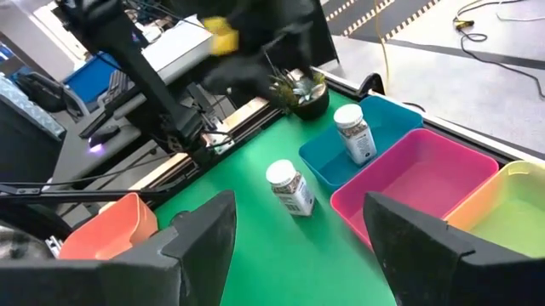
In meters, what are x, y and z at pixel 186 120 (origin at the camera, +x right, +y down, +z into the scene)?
(-0.203, -0.079, 0.625)

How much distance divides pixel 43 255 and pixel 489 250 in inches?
58.72

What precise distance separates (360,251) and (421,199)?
0.396 feet

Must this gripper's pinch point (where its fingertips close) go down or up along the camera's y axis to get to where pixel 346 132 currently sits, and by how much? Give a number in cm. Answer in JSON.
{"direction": "up", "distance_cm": 5.6}

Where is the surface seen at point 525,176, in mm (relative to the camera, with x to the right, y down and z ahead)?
(298, 25, 327)

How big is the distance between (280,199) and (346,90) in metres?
0.34

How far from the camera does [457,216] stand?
0.32 meters

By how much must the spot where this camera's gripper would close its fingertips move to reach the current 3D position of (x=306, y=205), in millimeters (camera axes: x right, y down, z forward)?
(41, 66, 358)

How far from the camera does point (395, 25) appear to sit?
259.6 centimetres

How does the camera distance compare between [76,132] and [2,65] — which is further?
[2,65]

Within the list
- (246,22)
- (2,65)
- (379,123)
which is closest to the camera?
(246,22)

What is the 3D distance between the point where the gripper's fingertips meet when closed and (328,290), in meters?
0.33

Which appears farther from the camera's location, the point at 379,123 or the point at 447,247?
the point at 379,123

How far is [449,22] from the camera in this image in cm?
225.6

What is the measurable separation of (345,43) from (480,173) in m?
2.73

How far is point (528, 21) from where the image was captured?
1858 mm

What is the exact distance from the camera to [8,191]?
535 millimetres

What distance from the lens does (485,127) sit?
1.46 meters

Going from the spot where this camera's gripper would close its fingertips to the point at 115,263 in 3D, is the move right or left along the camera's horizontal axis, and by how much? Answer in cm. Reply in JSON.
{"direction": "left", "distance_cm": 3.3}

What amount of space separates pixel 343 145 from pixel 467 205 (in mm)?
247

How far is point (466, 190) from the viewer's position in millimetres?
388

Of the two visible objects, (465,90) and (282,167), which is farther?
(465,90)

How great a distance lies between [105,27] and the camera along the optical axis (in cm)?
46.2

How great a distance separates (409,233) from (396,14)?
3.22m

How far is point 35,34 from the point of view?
4.07 metres

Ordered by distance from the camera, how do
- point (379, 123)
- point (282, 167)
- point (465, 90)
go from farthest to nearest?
point (465, 90) > point (379, 123) > point (282, 167)

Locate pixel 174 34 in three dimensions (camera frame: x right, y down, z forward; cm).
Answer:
(-44.6, -53.2, 120.8)
